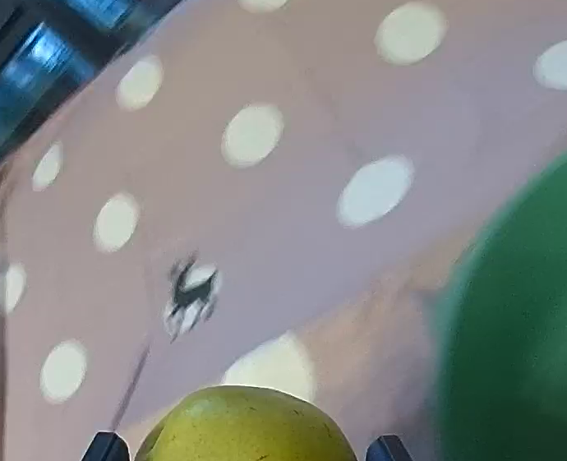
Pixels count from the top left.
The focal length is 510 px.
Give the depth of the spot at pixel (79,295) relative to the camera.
It's roughly 22.4 in from the lens.
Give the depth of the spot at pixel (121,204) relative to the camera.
It's roughly 23.4 in from the lens.
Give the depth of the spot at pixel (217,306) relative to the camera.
It's roughly 17.3 in from the lens.
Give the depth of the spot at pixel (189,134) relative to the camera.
It's roughly 22.5 in from the lens.
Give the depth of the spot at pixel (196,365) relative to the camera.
It's roughly 15.6 in from the lens.
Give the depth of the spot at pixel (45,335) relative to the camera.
It's roughly 22.0 in from the lens.
